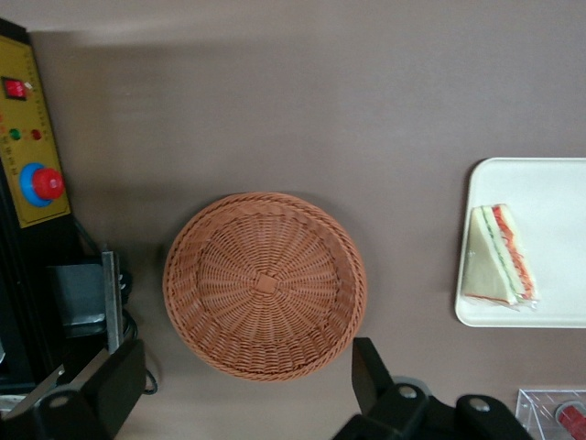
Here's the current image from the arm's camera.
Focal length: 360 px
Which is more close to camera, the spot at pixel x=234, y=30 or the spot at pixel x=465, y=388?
spot at pixel x=234, y=30
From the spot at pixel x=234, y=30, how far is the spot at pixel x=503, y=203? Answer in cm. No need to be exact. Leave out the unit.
46
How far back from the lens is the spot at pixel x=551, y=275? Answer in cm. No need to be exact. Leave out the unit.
55
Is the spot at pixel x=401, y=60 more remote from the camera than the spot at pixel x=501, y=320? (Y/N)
N.
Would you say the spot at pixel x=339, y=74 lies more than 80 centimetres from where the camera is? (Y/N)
N.
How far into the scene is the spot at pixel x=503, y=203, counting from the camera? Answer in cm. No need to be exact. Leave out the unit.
53
